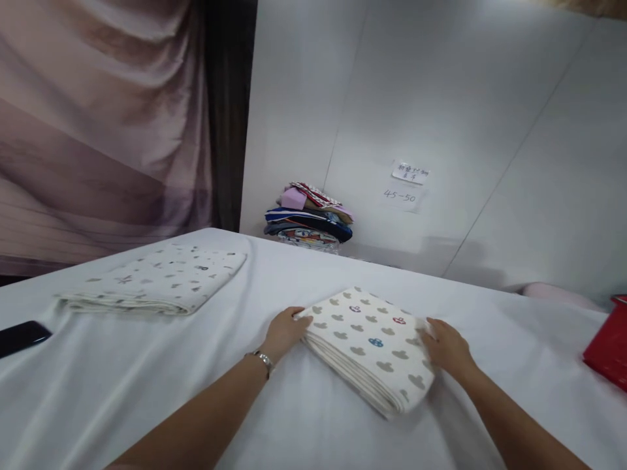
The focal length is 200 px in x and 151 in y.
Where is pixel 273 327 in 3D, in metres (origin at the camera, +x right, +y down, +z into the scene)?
(-0.074, 0.236, 0.406)

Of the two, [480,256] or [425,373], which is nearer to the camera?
[425,373]

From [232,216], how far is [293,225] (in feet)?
2.901

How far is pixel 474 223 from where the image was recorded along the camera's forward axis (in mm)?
1194

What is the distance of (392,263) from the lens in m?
1.424

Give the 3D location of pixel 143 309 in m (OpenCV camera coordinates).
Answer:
(-0.352, 0.208, 0.485)

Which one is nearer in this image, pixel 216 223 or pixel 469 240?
pixel 469 240

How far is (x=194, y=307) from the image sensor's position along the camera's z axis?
48.7 cm

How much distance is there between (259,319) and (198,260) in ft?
1.059

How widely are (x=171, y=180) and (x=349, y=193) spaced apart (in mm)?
1056

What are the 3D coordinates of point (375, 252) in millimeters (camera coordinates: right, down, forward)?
(453, 168, 1417)

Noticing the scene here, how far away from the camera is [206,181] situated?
1649 mm

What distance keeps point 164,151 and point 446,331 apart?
1.571 m

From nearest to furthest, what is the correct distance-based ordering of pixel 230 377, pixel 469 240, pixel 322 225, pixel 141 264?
1. pixel 230 377
2. pixel 141 264
3. pixel 322 225
4. pixel 469 240

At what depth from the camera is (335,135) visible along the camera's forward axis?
1.126 meters

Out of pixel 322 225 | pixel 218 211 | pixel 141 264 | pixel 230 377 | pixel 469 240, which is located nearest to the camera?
pixel 230 377

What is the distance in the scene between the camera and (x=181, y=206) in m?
1.405

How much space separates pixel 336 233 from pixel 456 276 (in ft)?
3.702

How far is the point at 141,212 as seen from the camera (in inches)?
43.47

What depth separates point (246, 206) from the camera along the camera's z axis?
141.1cm

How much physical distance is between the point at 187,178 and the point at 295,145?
733 mm

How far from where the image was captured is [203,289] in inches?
21.22

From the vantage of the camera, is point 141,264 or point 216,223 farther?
point 216,223
